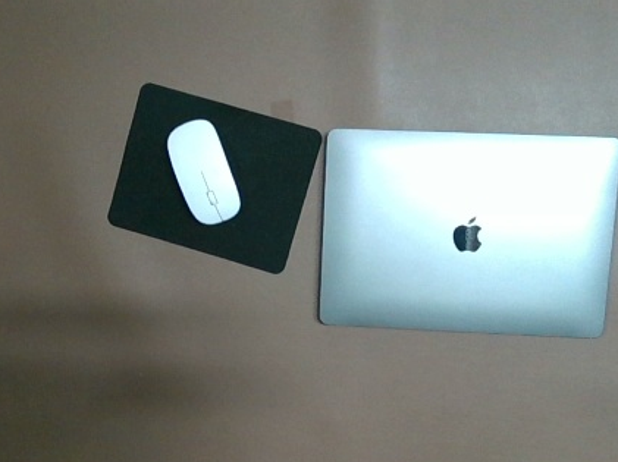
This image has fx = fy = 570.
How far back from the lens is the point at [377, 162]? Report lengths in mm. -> 613 mm
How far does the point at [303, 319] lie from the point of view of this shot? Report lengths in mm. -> 627 mm
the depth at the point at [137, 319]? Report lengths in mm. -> 635 mm
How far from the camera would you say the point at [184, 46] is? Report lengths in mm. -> 621 mm
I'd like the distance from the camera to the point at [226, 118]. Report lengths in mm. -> 622 mm
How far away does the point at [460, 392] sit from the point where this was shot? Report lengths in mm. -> 623 mm
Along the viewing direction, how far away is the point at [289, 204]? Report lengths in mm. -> 623 mm
